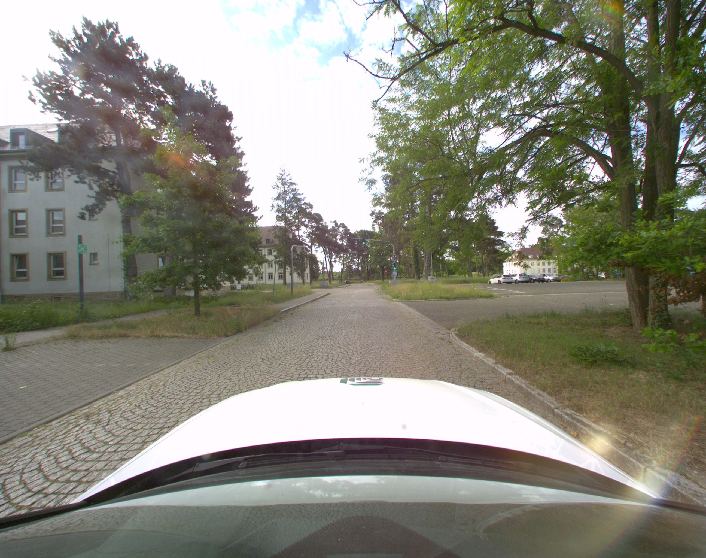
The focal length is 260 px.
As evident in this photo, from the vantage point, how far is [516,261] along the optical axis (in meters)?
7.95

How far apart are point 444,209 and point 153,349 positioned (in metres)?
8.16

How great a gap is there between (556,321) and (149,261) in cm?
2894

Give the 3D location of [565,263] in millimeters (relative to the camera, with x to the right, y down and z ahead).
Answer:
(2691, -178, 3420)

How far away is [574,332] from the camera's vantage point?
553 cm

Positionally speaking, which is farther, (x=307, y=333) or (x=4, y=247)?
(x=4, y=247)

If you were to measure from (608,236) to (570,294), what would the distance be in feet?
62.0

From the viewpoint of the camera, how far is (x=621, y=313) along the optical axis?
5559 millimetres

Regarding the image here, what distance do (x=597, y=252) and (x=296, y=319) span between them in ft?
30.7

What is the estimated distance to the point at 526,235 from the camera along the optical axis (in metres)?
7.83

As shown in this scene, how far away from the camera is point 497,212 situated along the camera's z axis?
7107 millimetres

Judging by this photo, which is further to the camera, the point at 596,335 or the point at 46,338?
the point at 46,338

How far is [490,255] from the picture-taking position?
2211 inches

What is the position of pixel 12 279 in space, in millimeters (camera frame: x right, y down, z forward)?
(-27388, 123, 20925)

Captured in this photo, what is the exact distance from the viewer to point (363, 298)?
20.3 metres

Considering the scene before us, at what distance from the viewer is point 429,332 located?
752 cm

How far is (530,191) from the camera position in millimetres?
3896

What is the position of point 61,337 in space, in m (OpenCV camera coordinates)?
(-8.71, 1.76, 7.75)

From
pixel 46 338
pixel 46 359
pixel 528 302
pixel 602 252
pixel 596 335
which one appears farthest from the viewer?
pixel 528 302

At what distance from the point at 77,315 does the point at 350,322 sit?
1127cm

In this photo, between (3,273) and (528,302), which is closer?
(528,302)

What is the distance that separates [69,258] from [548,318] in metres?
31.2

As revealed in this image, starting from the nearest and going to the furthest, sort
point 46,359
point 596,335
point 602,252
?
point 602,252
point 596,335
point 46,359
